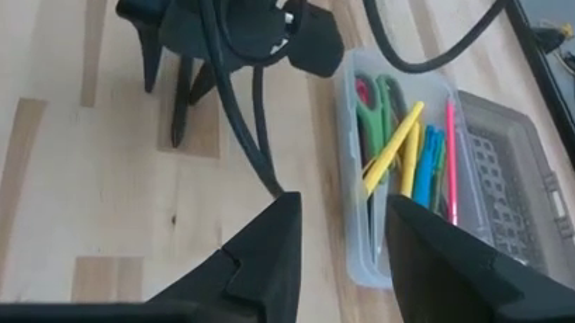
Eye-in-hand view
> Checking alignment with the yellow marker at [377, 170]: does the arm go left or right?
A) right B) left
A
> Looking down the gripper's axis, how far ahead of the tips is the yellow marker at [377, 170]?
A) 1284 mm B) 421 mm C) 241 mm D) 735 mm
C
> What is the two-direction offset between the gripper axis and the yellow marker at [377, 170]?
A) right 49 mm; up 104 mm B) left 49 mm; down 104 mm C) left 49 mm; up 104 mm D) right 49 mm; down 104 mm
D
